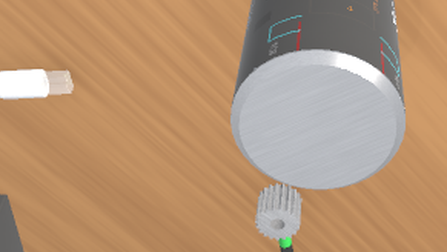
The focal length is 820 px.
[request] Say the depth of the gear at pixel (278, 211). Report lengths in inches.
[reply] I'd estimate 19.4 inches.
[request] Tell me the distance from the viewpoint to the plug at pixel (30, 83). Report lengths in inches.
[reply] Depth: 18.5 inches.
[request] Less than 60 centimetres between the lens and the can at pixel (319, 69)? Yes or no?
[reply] Yes
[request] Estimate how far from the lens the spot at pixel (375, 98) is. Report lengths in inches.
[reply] The camera is 12.9 inches from the spot at pixel (375, 98).
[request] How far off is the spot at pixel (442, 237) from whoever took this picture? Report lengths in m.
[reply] Around 0.521 metres.
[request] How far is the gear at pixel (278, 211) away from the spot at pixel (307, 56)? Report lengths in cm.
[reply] Just about 18.8 centimetres.
